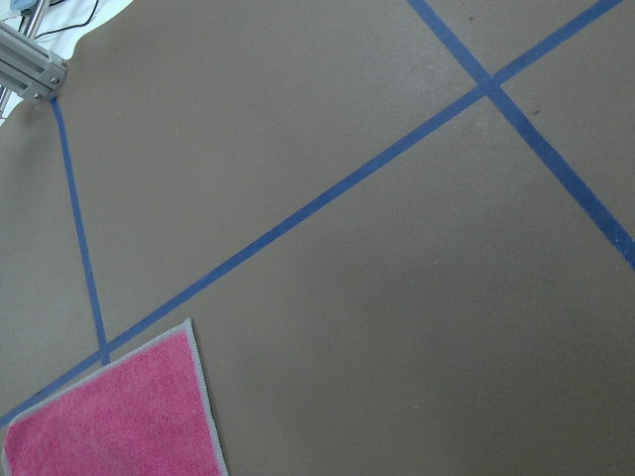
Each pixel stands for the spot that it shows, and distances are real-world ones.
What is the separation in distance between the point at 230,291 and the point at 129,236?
14.5cm

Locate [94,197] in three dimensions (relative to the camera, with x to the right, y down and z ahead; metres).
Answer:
(-0.242, -0.042, 0.496)

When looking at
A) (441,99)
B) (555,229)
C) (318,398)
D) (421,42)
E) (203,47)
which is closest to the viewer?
(555,229)

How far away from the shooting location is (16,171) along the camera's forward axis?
0.588m

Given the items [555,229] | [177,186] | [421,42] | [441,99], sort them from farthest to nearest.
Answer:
[177,186]
[421,42]
[441,99]
[555,229]

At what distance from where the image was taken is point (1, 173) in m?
0.603

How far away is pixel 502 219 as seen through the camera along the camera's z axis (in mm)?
291

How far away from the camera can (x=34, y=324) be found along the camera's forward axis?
1.587 feet

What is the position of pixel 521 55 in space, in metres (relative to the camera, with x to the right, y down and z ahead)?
(0.141, -0.125, 0.315)

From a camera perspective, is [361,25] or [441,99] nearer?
[441,99]

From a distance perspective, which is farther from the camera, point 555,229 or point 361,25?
point 361,25

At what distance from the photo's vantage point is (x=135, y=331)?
41.3cm

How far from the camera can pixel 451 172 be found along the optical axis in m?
0.316

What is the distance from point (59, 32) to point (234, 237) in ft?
2.349

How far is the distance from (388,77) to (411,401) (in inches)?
9.47

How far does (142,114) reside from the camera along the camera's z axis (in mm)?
497

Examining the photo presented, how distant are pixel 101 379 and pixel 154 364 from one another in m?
0.064

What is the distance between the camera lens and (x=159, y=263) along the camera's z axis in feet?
1.387

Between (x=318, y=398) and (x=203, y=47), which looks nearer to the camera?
(x=318, y=398)

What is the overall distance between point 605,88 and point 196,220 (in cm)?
32.7

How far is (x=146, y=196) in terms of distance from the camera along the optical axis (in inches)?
17.96

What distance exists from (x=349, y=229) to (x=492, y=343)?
0.125 meters

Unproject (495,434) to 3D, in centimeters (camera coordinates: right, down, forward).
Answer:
(10.1, 11.3, 26.0)
